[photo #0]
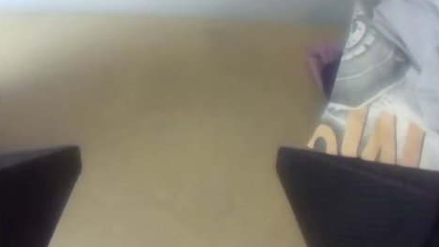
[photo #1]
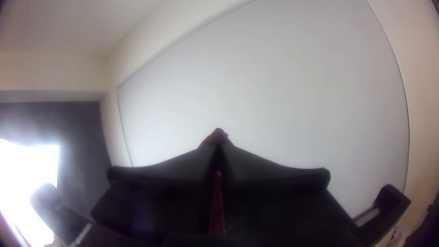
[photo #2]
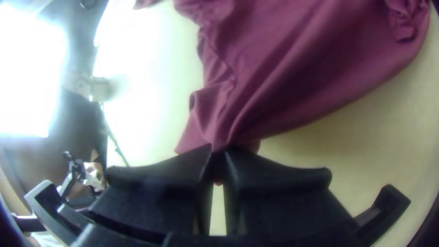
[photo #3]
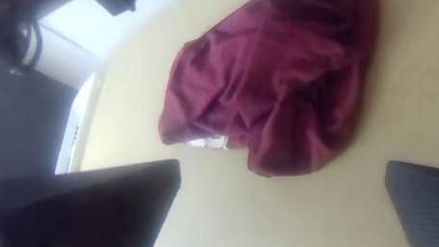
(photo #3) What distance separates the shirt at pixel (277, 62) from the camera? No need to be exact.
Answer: About 0.33 metres.
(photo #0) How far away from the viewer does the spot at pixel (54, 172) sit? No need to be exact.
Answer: About 0.09 metres.
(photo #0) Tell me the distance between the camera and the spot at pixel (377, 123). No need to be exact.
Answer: About 0.25 metres.
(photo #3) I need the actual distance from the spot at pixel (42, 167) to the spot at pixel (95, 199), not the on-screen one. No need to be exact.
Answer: About 1.78 metres.
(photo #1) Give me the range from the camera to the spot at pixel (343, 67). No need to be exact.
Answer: About 0.47 metres.
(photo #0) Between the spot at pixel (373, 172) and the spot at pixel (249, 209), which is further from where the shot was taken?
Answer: The spot at pixel (249, 209).
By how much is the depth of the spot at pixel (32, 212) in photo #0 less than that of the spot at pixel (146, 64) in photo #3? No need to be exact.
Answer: 0.63 metres.
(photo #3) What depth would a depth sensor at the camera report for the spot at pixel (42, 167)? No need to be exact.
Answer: About 1.57 metres.
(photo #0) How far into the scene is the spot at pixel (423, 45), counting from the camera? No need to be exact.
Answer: About 0.23 metres.
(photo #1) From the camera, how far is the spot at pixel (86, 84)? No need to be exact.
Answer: About 1.06 metres.
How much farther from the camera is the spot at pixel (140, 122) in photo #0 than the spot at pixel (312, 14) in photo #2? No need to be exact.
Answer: 0.20 metres.
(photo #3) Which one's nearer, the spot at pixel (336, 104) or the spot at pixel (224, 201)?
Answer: The spot at pixel (336, 104).
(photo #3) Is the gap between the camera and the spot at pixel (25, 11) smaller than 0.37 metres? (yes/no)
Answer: Yes.
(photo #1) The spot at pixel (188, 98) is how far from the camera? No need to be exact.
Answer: About 0.81 metres.
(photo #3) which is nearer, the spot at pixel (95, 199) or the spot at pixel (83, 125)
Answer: The spot at pixel (95, 199).
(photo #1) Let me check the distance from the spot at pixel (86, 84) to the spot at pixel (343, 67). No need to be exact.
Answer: About 1.83 metres.
